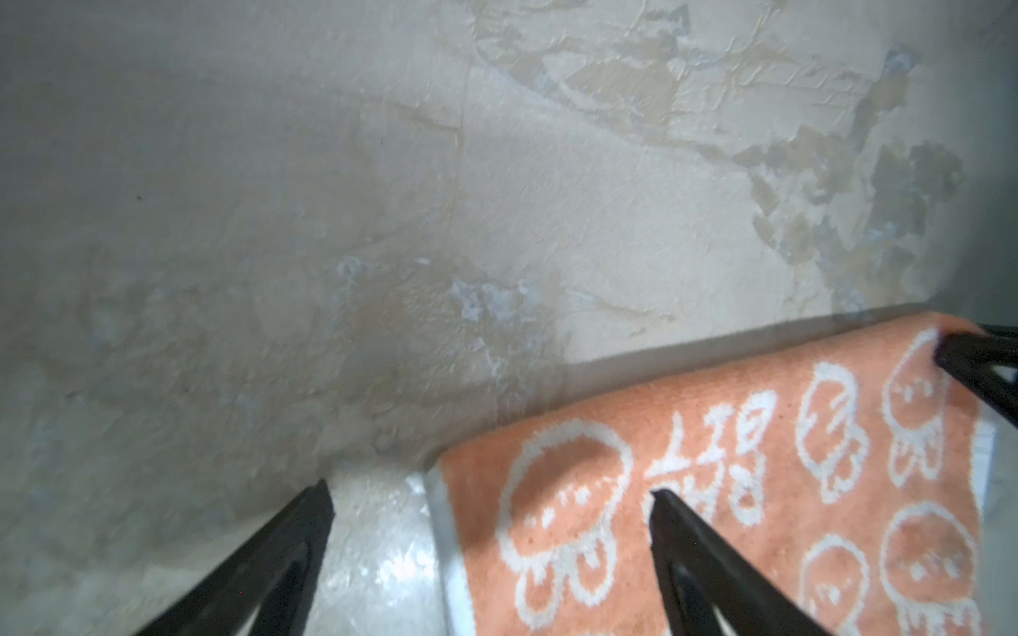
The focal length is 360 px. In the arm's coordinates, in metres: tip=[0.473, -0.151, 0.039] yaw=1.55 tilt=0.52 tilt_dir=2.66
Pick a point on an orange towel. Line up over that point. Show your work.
Orange towel: at (772, 496)
Where the gripper would land: (476, 490)
Gap right in the image ≈ 0.117 m
Gap up in the image ≈ -0.018 m
Image right, in the arm's axes = (cos(yaw), sin(yaw)) = (cos(1.55), sin(1.55)) = (0.021, 1.000)
Image up, in the arm's axes = (-sin(yaw), cos(yaw)) = (-1.000, 0.021)
Move = gap right × image right + gap up × image up = 0.117 × (0.021, 1.000) + (-0.018) × (-1.000, 0.021) = (0.020, 0.117) m
New position = tip + move = (0.473, -0.151) + (0.020, 0.117) = (0.493, -0.034) m
Distance to move = √(0.020² + 0.117²) = 0.119 m
Lined up already (within 0.02 m)? 0.119 ≥ 0.02, so no
